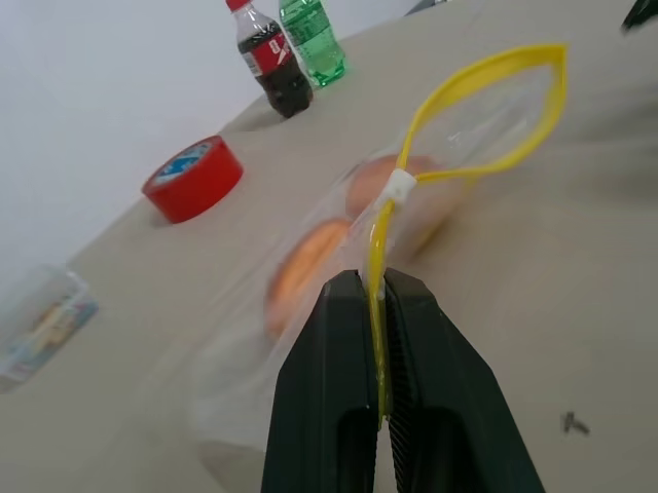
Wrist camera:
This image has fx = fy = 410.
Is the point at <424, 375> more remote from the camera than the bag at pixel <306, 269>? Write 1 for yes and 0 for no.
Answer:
0
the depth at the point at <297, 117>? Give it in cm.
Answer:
about 56.3 centimeters
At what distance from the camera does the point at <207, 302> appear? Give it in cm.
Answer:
about 30.7 centimeters
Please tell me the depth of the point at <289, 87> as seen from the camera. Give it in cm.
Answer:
about 54.6 centimeters
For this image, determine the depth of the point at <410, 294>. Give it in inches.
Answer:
about 3.1 inches
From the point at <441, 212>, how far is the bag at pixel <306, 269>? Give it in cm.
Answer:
about 8.3 centimeters
